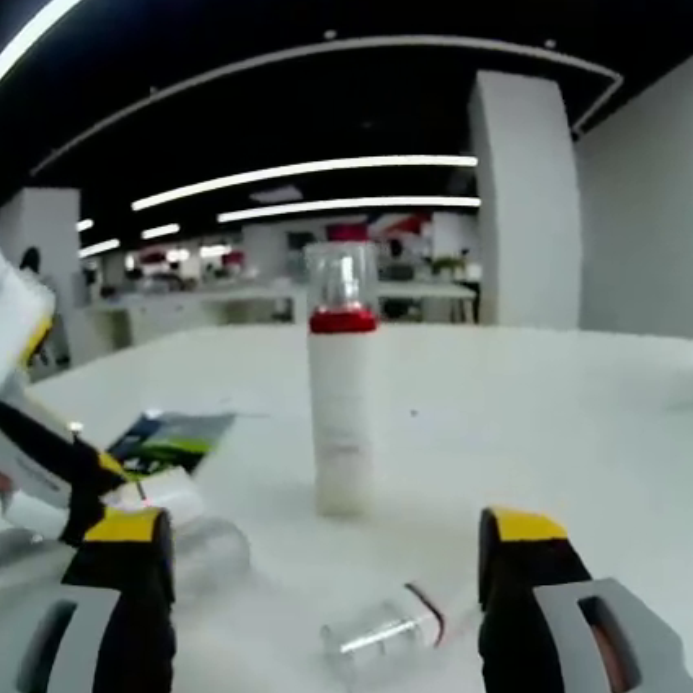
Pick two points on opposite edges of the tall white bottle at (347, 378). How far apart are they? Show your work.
True size ≈ 3.6 cm
Edge pixels: (310, 379), (376, 378)
Size in the image = √((376 − 310)² + (379 − 378)²) = 66 px
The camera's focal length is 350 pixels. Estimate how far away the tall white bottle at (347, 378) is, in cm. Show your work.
Depth = focal length × true size / size in the image = 350 × 3.6 / 66 = 19.1 cm
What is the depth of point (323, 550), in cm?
18.7
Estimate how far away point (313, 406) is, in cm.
20.0
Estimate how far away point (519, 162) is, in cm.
194.8
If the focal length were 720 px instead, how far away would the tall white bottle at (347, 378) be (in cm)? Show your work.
Depth = focal length × true size / size in the image = 720 × 3.6 / 66 = 39.3 cm
